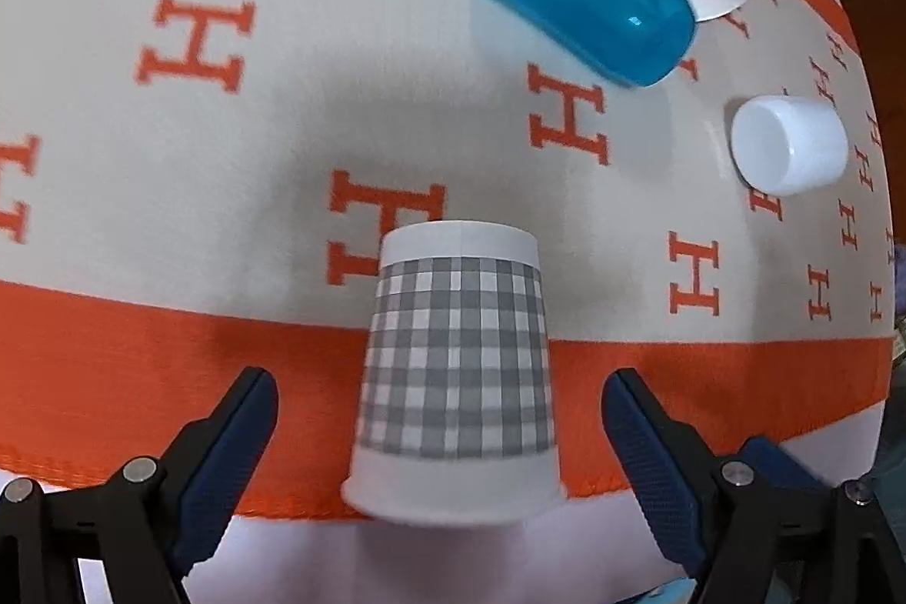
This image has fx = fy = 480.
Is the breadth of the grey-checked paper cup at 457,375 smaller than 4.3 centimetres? no
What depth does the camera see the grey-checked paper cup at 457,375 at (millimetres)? 124 millimetres
